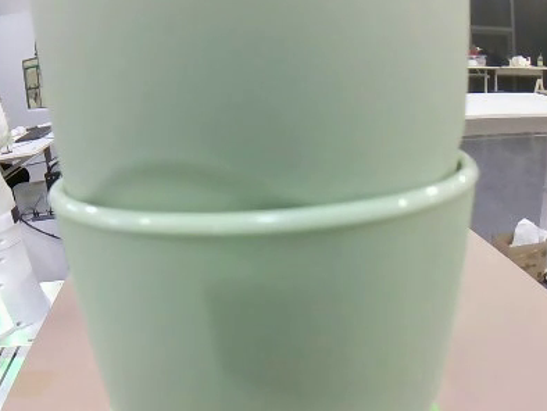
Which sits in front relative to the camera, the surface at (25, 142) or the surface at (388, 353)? The surface at (388, 353).
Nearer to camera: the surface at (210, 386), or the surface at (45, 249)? The surface at (210, 386).
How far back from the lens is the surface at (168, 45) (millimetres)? 56 millimeters.
